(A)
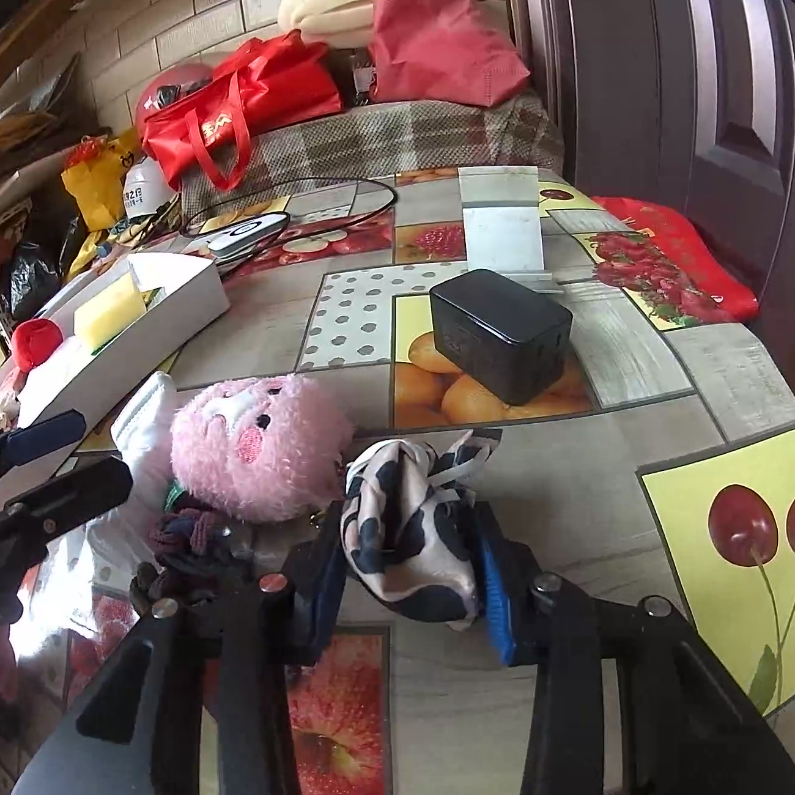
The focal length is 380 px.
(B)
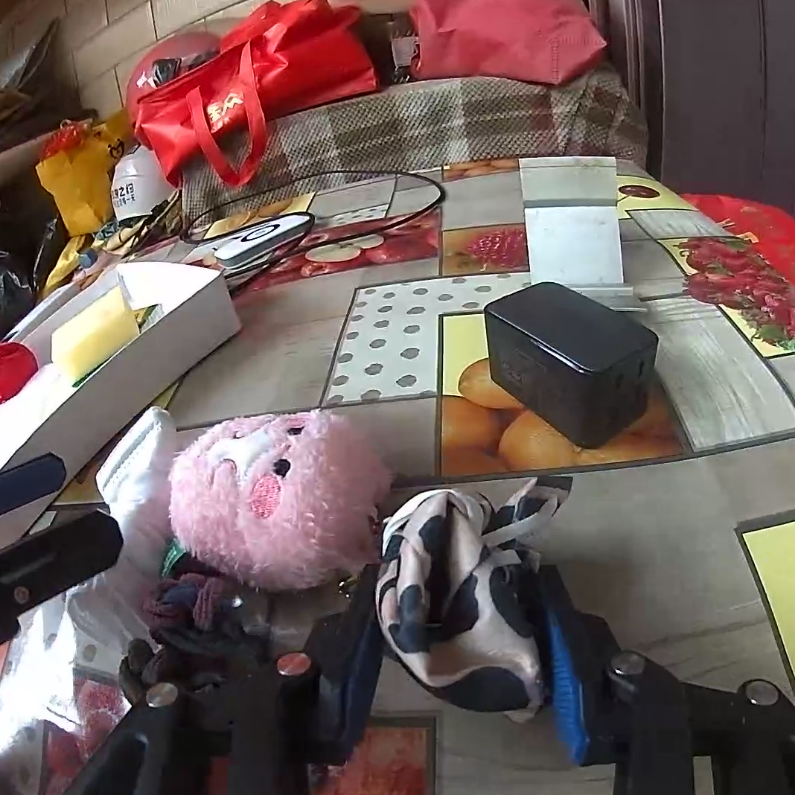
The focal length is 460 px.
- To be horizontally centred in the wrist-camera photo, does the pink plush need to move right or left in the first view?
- right
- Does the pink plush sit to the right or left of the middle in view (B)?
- left
